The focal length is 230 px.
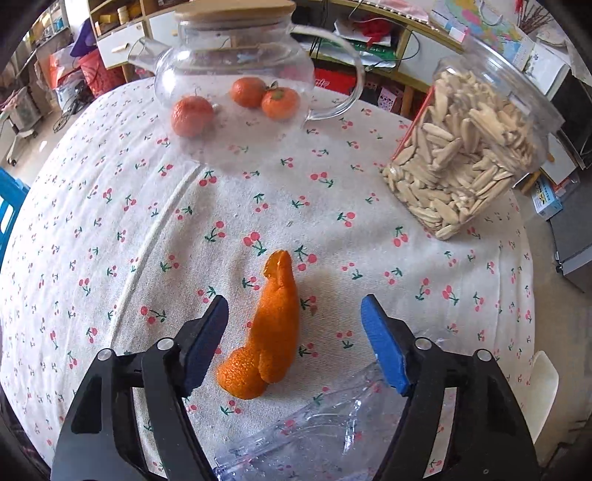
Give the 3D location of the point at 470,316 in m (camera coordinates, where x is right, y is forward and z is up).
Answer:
(0.146, 0.142, -0.063)

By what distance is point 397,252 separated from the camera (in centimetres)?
15.9

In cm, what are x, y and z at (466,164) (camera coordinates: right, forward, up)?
(11.5, 11.5, 5.2)

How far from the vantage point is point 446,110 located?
3.84 inches

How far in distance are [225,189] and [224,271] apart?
0.211ft

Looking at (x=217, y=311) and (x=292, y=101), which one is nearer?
(x=217, y=311)

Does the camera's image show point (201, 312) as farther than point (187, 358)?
Yes

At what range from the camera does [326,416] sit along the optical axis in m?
0.113

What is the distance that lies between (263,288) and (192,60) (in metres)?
0.160

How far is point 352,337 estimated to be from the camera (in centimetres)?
13.5

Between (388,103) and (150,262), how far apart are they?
898 millimetres

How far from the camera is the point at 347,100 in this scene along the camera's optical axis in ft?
0.533

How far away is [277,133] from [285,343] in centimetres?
17.7

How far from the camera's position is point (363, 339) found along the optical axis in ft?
0.442

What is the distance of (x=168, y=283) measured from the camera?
0.136 metres

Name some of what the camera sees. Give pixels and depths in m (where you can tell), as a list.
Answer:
- glass teapot (237, 67)
- desk (111, 229): 0.146 m

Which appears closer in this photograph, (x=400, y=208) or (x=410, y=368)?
(x=410, y=368)

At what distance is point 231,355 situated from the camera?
0.112 meters
